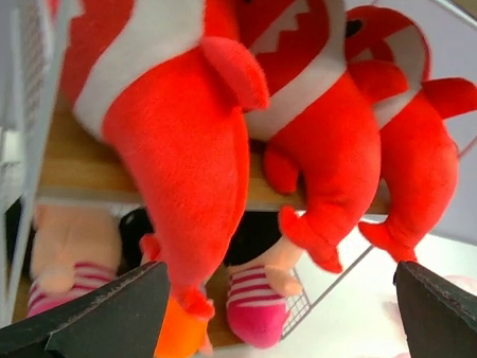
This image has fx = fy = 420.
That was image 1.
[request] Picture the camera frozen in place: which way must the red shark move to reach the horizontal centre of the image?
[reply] right
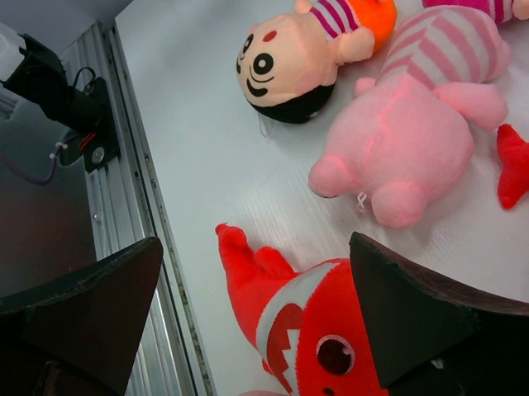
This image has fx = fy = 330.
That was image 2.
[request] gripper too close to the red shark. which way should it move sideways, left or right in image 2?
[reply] left
